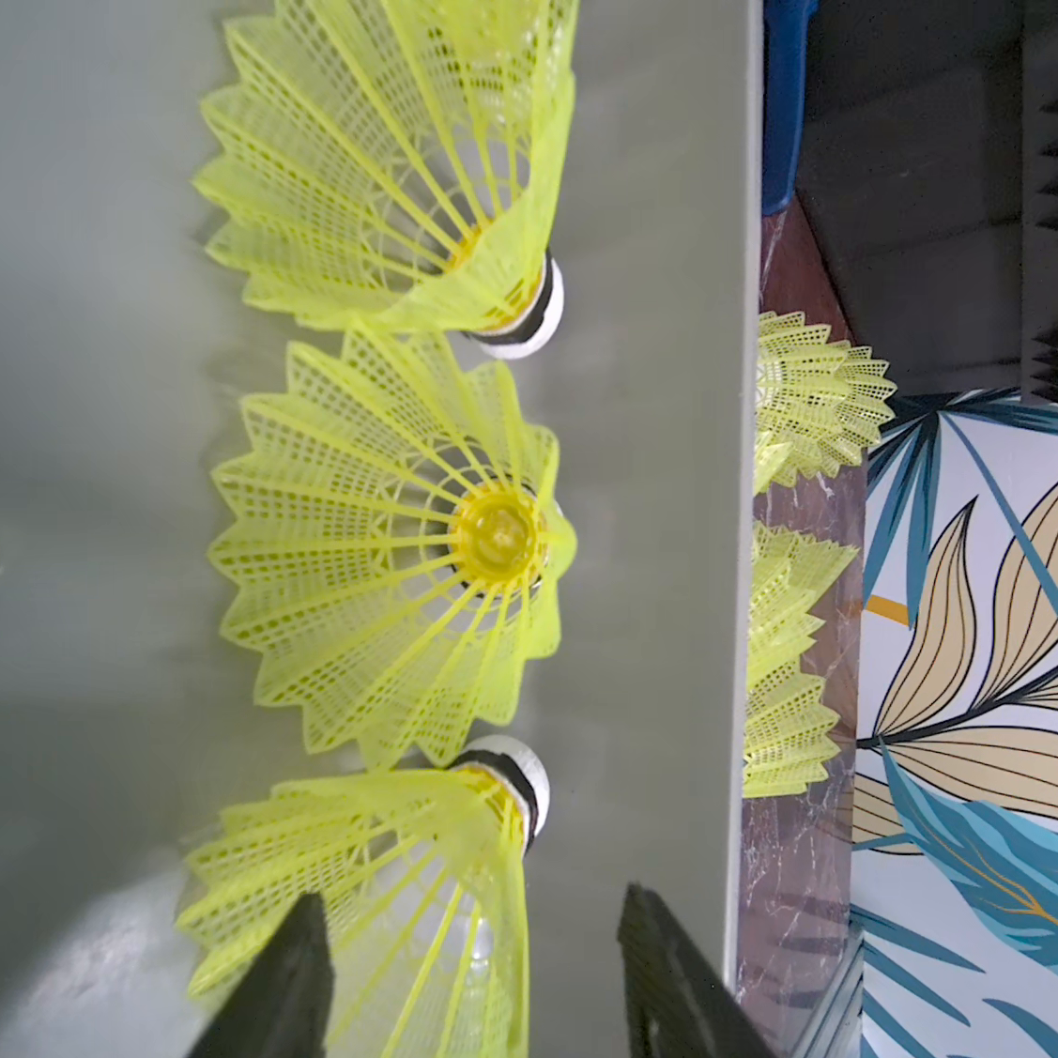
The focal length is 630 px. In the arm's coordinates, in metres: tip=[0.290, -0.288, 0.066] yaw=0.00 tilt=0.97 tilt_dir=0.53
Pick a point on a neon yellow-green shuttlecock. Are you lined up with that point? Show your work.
Neon yellow-green shuttlecock: at (793, 741)
Going straight down, the gripper lands at: (293, 830)
Error right in the image ≈ 0.167 m
Error up in the image ≈ -0.014 m (measured in the arm's xy plane; from this camera angle, the point appears above the landing spot)
Image right, in the arm's axes = (cos(yaw), sin(yaw)) = (cos(0.00), sin(0.00)) = (1.000, 0.000)
Image up, in the arm's axes = (-sin(yaw), cos(yaw)) = (0.000, 1.000)
Move = error right × image right + error up × image up = 0.167 × (1.000, 0.000) + (-0.014) × (0.000, 1.000) = (0.167, -0.014) m
Goal = tip + move = (0.290, -0.288) + (0.167, -0.014) = (0.457, -0.302) m
Distance to move = √(0.167² + (-0.014)²) = 0.168 m
Lined up (within 0.02 m)? 0.168 ≥ 0.02, so no
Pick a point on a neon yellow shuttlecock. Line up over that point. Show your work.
Neon yellow shuttlecock: at (330, 490)
Going straight down, the gripper lands at: (293, 830)
Error right in the image ≈ 0.000 m
Error up in the image ≈ 0.061 m
Image right, in the arm's axes = (cos(yaw), sin(yaw)) = (cos(0.00), sin(0.00)) = (1.000, 0.000)
Image up, in the arm's axes = (-sin(yaw), cos(yaw)) = (0.000, 1.000)
Move = error right × image right + error up × image up = 0.000 × (1.000, 0.000) + 0.061 × (0.000, 1.000) = (0.000, 0.061) m
Goal = tip + move = (0.290, -0.288) + (0.000, 0.061) = (0.290, -0.227) m
Distance to move = √(0.000² + 0.061²) = 0.061 m
Lined up already (within 0.02 m)? 0.061 ≥ 0.02, so no
